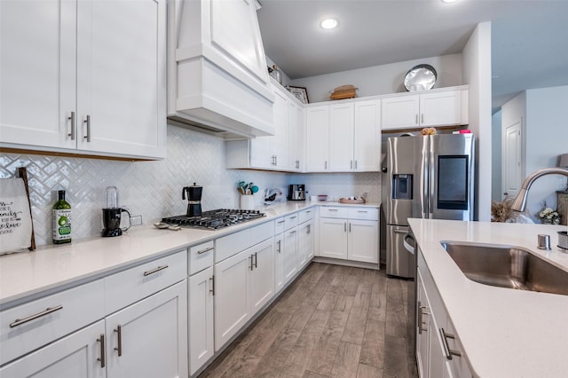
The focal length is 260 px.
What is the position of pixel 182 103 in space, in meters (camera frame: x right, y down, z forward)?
(-0.67, -0.56, 1.74)

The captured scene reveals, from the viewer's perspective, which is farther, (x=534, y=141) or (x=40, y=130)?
(x=534, y=141)

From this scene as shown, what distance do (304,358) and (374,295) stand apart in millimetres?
1296

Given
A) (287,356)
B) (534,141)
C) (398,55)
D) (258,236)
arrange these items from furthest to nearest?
1. (534,141)
2. (398,55)
3. (258,236)
4. (287,356)

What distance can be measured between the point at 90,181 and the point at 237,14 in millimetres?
1639

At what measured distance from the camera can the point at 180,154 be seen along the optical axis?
2.22 meters

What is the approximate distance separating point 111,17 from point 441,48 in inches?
147

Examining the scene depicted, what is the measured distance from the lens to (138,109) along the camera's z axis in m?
1.54

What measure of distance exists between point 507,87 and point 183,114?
6060mm

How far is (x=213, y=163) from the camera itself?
8.61ft

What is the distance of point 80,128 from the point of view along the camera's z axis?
1259 mm

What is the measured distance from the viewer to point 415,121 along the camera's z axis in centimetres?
349

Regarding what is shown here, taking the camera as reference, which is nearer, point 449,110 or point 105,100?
point 105,100

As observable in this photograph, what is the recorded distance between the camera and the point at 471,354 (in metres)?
0.51

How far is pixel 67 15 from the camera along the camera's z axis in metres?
1.19

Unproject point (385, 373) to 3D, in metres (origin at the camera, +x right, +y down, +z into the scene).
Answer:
(0.65, 1.17, 1.68)

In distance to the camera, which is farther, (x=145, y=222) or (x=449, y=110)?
(x=449, y=110)

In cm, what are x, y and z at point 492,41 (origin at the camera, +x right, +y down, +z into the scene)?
(263, -187, 335)

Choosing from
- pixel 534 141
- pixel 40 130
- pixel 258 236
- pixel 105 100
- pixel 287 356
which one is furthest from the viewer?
pixel 534 141

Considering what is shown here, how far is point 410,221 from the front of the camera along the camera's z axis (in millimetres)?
2045

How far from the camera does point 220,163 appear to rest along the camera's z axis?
2.73 meters

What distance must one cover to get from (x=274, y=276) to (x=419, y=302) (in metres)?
1.32

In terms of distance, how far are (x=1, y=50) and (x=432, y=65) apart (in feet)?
14.2
